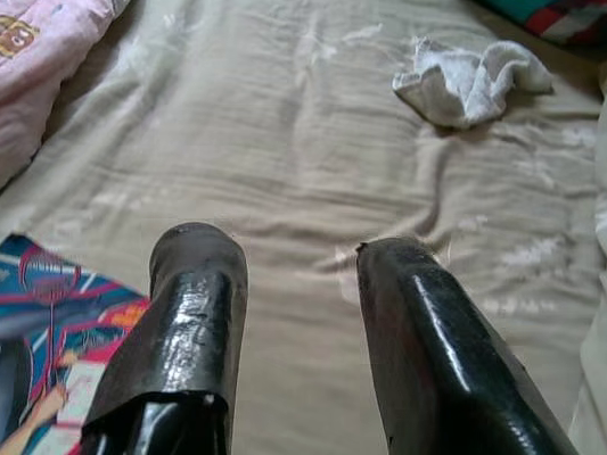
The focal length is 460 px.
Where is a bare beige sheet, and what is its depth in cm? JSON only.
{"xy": [247, 116], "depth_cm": 51.3}
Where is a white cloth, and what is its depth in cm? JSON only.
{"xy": [458, 88], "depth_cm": 55.1}
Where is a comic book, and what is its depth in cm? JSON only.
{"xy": [19, 344], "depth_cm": 31.6}
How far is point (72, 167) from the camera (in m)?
0.432
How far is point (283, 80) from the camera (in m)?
0.561
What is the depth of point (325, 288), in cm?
38.9
